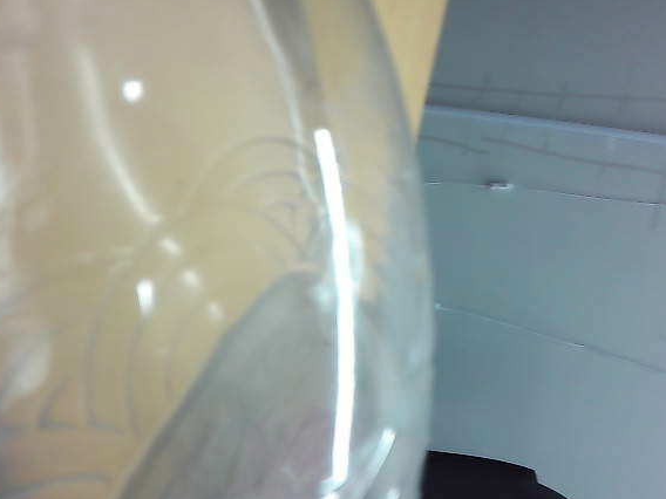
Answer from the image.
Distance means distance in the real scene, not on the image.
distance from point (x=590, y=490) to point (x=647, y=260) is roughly two feet
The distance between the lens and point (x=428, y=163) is six feet.
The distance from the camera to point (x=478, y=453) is five feet.
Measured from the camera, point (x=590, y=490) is five feet away.
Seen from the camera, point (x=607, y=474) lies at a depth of five feet.
